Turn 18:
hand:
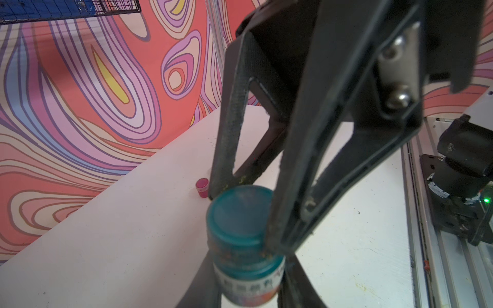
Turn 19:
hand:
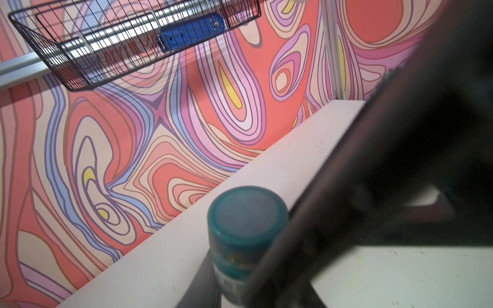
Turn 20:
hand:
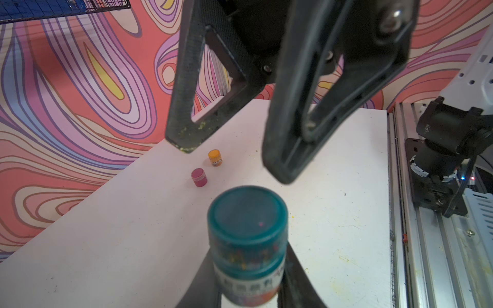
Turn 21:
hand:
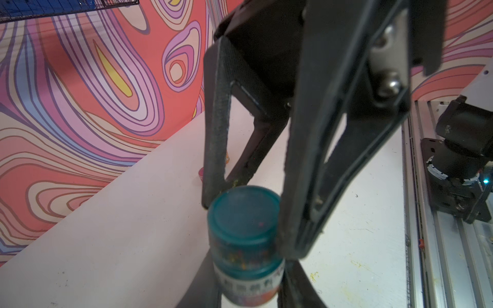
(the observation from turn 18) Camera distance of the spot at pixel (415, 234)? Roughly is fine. 30 cm.
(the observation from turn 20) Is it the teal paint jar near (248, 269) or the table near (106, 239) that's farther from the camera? The table.
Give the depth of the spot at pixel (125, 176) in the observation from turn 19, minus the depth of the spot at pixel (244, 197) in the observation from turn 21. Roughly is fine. 39 cm.
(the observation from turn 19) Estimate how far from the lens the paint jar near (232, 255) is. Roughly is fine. 6 cm.
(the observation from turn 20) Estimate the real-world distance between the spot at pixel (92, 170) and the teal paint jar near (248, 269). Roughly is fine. 63 cm.
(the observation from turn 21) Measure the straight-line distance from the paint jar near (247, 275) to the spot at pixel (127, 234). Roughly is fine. 43 cm.
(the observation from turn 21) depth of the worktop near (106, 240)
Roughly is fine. 38 cm.
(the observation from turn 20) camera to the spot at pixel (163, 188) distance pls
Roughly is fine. 46 cm.
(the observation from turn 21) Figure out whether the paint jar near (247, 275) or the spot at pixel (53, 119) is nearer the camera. The paint jar near (247, 275).
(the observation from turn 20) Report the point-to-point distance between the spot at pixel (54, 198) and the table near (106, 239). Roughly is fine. 21 cm.
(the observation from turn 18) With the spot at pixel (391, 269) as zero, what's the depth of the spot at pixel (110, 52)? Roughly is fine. 20 cm.
